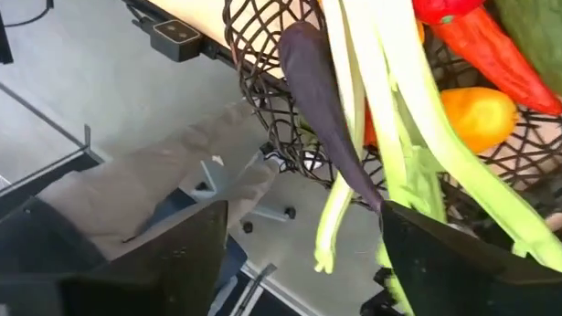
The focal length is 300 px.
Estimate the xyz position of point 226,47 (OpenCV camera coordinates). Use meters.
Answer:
(-0.069, -0.138, 0.372)

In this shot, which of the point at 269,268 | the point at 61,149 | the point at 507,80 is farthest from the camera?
the point at 61,149

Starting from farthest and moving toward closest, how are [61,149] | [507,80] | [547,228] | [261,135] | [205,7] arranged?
[61,149], [261,135], [205,7], [507,80], [547,228]

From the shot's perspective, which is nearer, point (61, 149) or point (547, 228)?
point (547, 228)

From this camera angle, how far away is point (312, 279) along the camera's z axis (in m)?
1.795

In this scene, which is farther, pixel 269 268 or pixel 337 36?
pixel 269 268

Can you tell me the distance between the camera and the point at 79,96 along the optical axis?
6.353ft

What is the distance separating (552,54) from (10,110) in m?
3.357

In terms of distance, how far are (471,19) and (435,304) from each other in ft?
0.732

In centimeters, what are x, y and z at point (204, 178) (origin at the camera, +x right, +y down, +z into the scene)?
(-45.0, 12.1, 173.3)

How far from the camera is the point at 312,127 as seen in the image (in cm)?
24.6

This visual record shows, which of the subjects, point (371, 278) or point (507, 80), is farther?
point (371, 278)

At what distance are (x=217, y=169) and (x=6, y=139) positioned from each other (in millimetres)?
2520

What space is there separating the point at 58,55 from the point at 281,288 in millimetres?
2074

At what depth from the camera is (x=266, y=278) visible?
6.535 ft

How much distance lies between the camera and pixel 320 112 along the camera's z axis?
239 millimetres

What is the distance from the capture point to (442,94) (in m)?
0.253

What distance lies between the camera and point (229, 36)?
0.242 metres

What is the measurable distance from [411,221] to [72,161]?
8.422ft

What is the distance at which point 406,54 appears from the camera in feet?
0.617

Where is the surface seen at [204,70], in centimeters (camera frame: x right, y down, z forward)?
(-36.1, -41.1, 139.5)

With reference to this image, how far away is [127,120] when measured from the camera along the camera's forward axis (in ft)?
6.017

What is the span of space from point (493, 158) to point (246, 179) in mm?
1077
